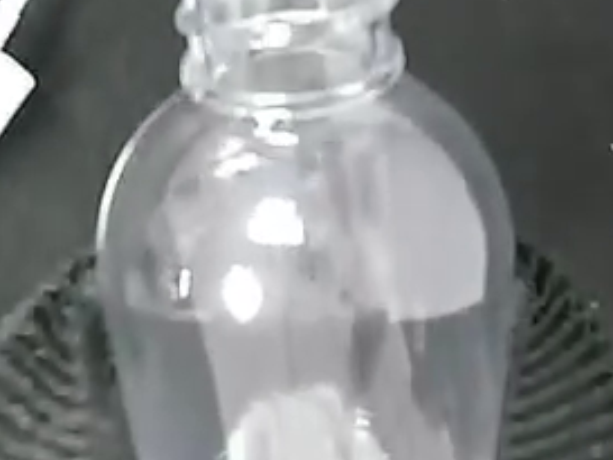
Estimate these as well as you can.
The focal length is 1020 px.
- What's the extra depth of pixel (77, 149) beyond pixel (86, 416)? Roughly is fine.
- 108 mm.
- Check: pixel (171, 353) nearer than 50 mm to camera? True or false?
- False.
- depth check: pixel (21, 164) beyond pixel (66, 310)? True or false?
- True.
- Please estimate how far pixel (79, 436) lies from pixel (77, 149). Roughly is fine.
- 119 mm.
